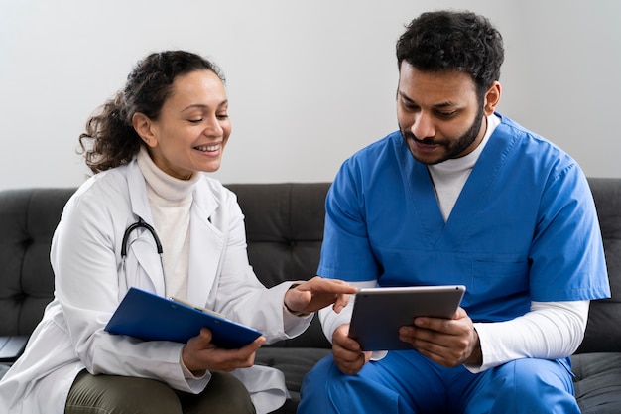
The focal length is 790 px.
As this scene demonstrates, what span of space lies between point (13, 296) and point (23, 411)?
756 mm

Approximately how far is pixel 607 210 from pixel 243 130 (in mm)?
1216

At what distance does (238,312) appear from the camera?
191cm

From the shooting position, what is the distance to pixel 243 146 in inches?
108

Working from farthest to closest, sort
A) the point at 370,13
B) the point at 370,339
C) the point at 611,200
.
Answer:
the point at 370,13 → the point at 611,200 → the point at 370,339

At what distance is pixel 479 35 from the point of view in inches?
69.1

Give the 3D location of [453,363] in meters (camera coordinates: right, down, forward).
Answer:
(0.29, 0.32, 1.61)

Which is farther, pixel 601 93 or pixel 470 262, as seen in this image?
pixel 601 93

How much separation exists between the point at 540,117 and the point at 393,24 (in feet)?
1.98

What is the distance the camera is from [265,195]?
7.95ft

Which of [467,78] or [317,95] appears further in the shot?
[317,95]

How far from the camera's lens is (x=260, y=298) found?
6.21 ft

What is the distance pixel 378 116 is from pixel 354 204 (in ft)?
2.84

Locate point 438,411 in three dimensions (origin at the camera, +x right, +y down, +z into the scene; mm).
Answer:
(291, 463, 1793)

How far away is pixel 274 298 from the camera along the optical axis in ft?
6.06

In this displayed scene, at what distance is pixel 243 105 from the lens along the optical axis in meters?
2.73

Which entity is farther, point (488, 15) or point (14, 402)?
point (488, 15)

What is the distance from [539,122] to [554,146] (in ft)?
3.09

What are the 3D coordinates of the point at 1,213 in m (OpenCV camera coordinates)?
(-0.94, 0.02, 2.41)

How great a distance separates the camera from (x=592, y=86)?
2.60 m

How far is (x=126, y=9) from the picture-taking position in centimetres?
271

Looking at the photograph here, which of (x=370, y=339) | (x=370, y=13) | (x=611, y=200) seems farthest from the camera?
(x=370, y=13)

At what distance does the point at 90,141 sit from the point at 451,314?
5.66 feet
